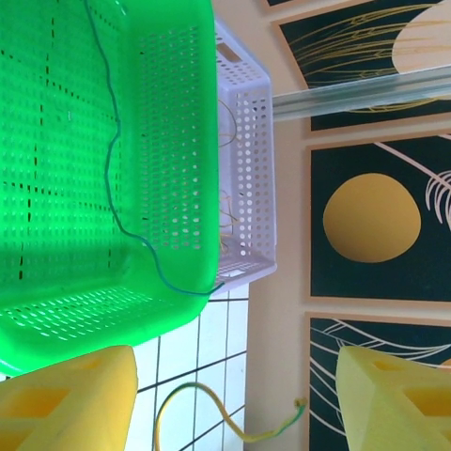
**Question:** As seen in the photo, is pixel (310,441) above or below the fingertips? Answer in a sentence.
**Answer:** Pixel (310,441) appears below the fingertips in the photo.

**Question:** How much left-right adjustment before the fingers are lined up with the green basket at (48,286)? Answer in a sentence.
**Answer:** The lateral move that lines the hand up with the green basket at (48,286) is 16.0 centimetres left.

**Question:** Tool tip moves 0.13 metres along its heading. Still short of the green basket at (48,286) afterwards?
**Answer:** Yes.

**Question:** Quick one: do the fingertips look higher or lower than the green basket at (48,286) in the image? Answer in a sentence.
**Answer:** In the image, the fingertips appear lower than the green basket at (48,286).

